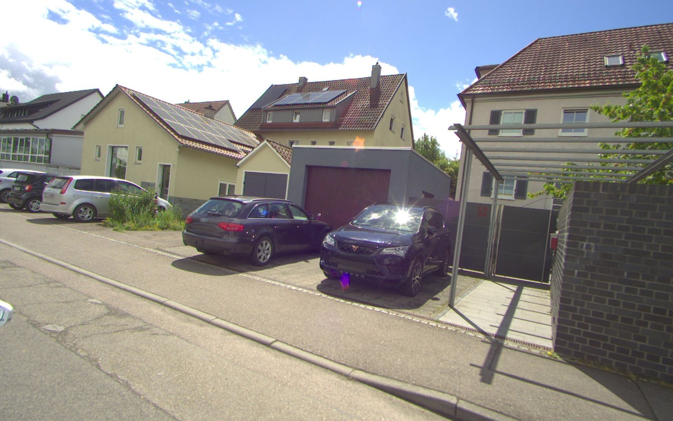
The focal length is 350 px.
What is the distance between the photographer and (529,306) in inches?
252

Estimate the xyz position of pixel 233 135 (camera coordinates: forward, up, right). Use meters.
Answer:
(22.49, 5.27, -6.80)

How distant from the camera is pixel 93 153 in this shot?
20.3 m

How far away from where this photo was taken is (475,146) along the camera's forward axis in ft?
19.3

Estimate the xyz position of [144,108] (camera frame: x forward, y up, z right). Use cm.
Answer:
(1770, 545, -988)

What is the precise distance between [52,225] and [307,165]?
8207mm

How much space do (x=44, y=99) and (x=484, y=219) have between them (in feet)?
193

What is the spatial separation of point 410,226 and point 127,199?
387 inches

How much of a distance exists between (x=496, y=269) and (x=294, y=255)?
5530 mm

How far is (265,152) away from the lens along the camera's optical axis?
13.9 metres

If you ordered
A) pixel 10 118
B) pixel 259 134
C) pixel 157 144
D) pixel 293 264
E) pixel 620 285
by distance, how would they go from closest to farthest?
1. pixel 620 285
2. pixel 293 264
3. pixel 157 144
4. pixel 259 134
5. pixel 10 118

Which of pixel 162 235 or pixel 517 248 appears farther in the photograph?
pixel 162 235

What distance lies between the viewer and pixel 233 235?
6884 millimetres

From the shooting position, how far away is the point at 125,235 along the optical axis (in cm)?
1005

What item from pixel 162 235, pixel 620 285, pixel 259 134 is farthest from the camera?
pixel 259 134

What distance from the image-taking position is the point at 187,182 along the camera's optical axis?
56.4ft

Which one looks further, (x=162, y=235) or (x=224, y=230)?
(x=162, y=235)

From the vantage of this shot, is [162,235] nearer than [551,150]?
No

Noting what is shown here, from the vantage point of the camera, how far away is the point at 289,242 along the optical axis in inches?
324

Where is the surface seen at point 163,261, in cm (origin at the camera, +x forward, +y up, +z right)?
(718, -83, -363)

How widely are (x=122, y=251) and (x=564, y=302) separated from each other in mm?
8433

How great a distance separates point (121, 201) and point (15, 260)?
223 inches

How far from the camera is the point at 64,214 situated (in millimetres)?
11290
